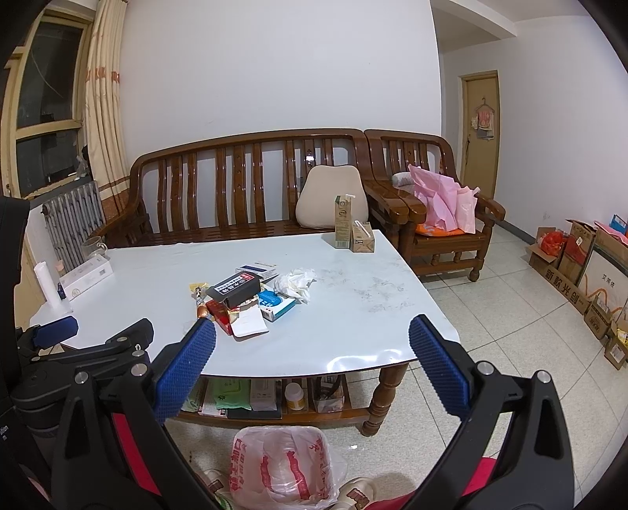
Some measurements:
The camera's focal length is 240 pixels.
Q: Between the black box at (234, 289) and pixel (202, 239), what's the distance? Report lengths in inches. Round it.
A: 45
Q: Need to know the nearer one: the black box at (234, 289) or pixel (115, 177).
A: black box at (234, 289)
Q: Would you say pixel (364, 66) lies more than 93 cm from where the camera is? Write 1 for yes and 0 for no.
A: 1
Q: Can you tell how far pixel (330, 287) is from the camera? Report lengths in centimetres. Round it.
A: 49
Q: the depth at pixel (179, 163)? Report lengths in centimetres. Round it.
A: 141
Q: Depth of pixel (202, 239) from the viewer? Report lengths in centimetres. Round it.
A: 135
